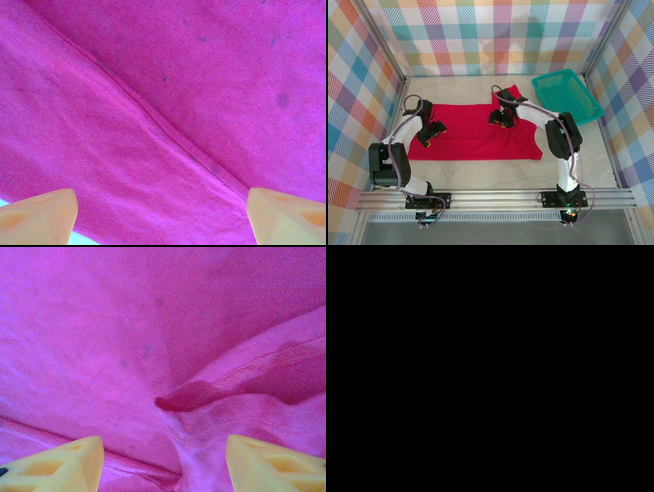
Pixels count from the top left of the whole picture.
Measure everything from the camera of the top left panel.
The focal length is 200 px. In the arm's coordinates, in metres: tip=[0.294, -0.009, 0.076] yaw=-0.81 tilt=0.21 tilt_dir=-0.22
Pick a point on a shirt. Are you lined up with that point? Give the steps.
Shirt: at (168, 92)
Where the gripper would land: (147, 145)
Offset right in the image ≈ 0.015 m
Offset up in the image ≈ 0.039 m
Image right, in the arm's axes = (cos(yaw), sin(yaw)) = (cos(-0.81), sin(-0.81)) = (0.689, -0.724)
Image up, in the arm's axes = (-sin(yaw), cos(yaw)) = (0.724, 0.689)
Move = offset right * image right + offset up * image up = 0.015 * (0.689, -0.724) + 0.039 * (0.724, 0.689) = (0.039, 0.016) m
Goal = tip + move = (0.294, -0.009) + (0.039, 0.016) = (0.333, 0.007) m
Length of the move = sqrt(0.039^2 + 0.016^2) = 0.042 m
Lined up (within 0.02 m)? 0.042 >= 0.02, so no
